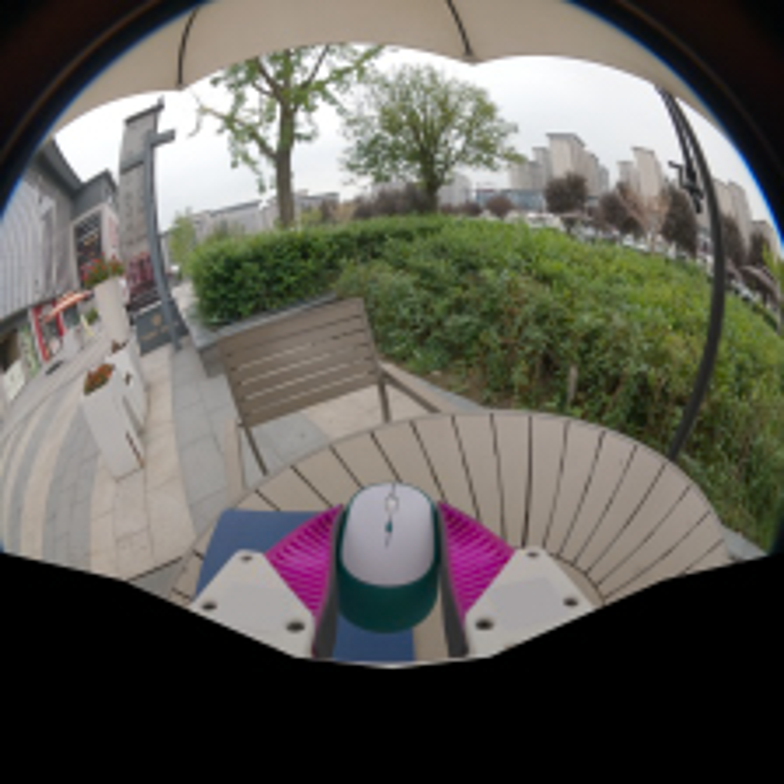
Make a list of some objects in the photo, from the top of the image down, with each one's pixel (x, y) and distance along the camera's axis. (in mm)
1. green tree: [183, 239]; 3649 mm
2. green hedge: [236, 278]; 2595 mm
3. brown slatted chair: [281, 365]; 854 mm
4. dark blue mouse pad: [236, 530]; 337 mm

